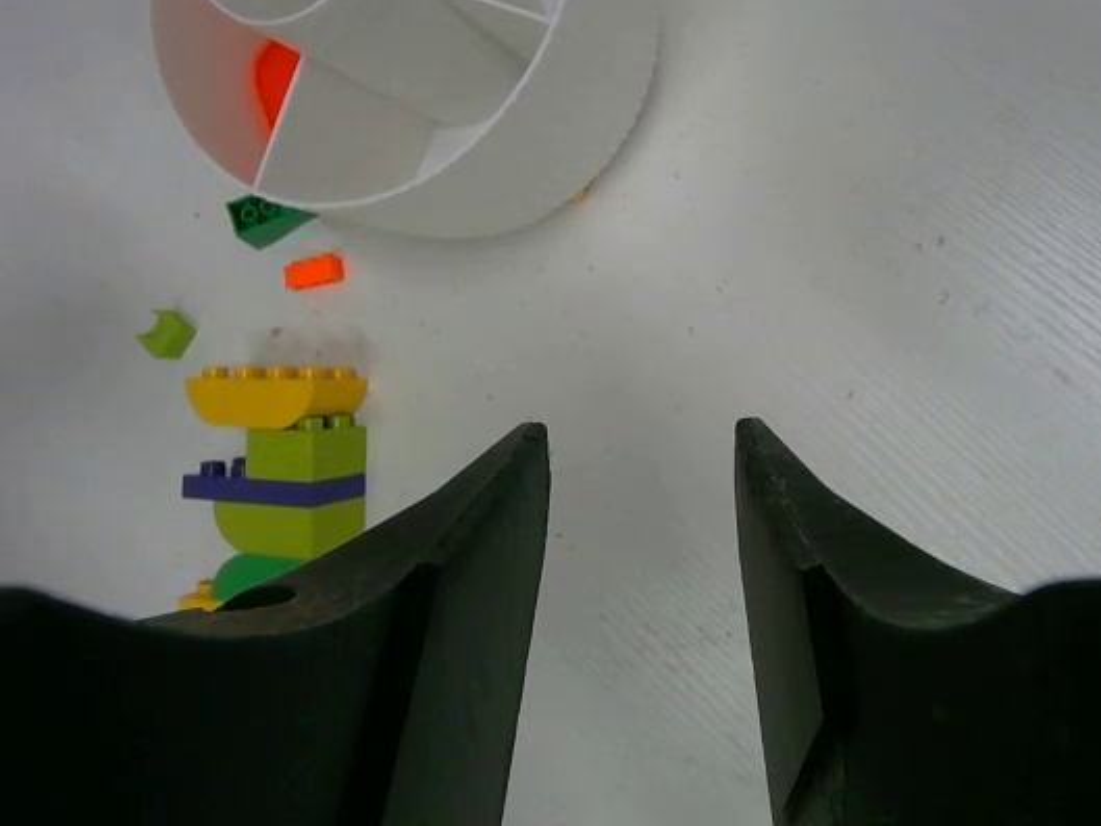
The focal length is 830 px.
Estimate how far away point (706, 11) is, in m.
0.30
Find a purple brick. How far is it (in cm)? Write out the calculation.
Position in the image: (211, 483)
Edge pixels: (186, 476), (364, 490)
Apparent span = sqrt((364 - 186)^2 + (490 - 476)^2) = 179 px
Physical span ≈ 6.9 cm
Distance from the camera = focal length * physical span / apparent span = 830 * 6.9 / 179 = 32.0 cm
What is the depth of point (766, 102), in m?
0.29
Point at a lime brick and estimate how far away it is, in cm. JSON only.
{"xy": [294, 533], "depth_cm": 30.7}
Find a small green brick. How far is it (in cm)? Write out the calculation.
Position in the image: (321, 450)
Edge pixels: (303, 419), (308, 482)
Apparent span = sqrt((308 - 303)^2 + (482 - 419)^2) = 63 px
Physical span ≈ 2.4 cm
Distance from the camera = focal length * physical span / apparent span = 830 * 2.4 / 63 = 31.6 cm
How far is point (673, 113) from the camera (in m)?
0.30
